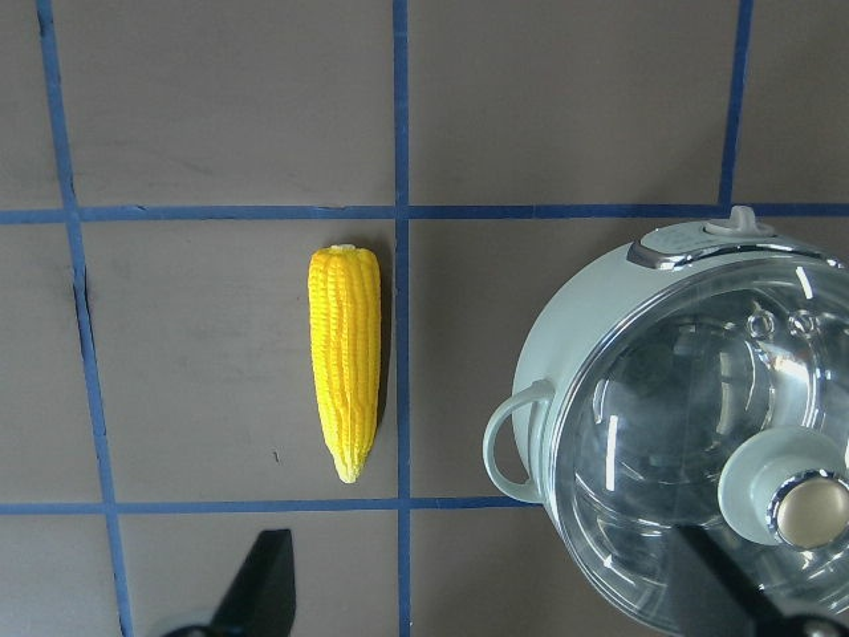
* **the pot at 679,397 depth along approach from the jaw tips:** 0.268 m
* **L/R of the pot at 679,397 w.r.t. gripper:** Right
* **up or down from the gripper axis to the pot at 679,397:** Down
